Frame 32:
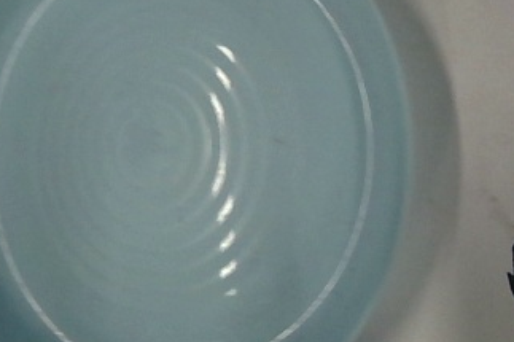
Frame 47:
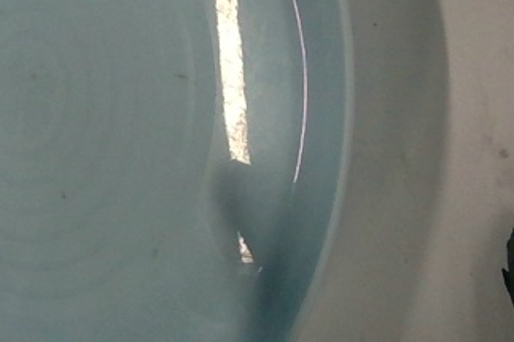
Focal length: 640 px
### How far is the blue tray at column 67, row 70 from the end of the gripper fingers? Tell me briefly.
The distance from the fingertips to the blue tray at column 67, row 70 is 7.2 cm.

